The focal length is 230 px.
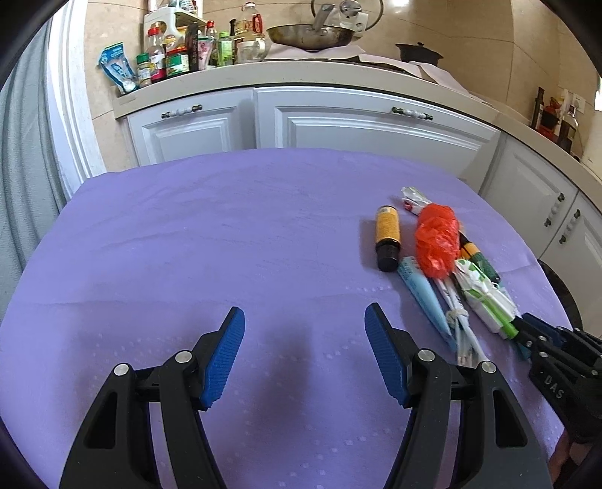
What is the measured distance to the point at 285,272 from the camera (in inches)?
7.22

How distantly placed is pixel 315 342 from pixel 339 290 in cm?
4.6

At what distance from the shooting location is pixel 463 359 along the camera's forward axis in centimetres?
11.8

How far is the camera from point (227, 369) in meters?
0.082

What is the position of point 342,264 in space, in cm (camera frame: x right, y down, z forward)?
(3.2, 1.0, 19.2)

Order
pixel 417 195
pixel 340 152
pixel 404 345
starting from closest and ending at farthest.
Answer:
1. pixel 404 345
2. pixel 417 195
3. pixel 340 152

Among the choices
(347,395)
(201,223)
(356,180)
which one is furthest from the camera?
(356,180)

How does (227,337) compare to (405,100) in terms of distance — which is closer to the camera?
(227,337)

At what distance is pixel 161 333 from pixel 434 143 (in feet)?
2.373

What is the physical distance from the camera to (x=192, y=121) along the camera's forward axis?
1.590 ft

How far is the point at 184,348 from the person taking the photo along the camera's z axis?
5.20 inches

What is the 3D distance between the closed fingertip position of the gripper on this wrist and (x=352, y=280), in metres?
0.064

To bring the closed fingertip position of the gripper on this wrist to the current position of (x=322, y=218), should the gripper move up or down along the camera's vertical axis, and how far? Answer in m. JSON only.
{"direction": "up", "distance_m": 0.069}

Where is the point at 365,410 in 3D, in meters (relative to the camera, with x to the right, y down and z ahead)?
(0.036, 0.093, 0.110)

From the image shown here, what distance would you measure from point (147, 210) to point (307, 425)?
0.288 meters

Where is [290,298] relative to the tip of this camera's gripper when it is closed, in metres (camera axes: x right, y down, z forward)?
(-0.010, -0.001, 0.036)

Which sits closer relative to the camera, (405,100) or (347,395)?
(347,395)

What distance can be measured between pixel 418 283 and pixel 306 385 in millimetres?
110

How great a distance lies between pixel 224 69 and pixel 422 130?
1.754 ft

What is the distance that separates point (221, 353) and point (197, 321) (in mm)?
80

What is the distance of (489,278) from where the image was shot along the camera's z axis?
15.6 centimetres

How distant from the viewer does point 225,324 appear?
0.097 meters

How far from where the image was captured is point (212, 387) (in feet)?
0.216

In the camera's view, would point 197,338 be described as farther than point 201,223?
No

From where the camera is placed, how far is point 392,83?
17.27 inches

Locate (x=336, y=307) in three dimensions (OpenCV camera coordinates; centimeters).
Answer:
(2.4, 4.0, 16.2)

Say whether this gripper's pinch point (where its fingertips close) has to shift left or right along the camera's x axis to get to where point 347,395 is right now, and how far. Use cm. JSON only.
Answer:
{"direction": "right", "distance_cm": 2.6}
